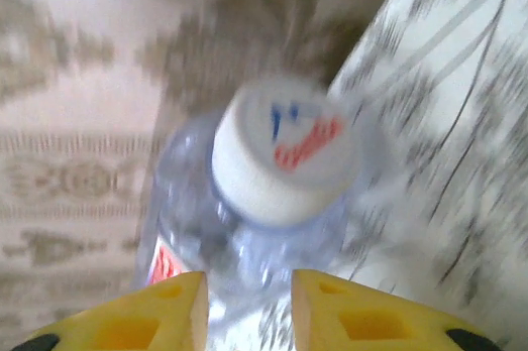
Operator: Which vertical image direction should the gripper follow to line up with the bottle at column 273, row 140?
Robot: up
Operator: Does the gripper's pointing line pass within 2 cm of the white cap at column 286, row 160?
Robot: No.
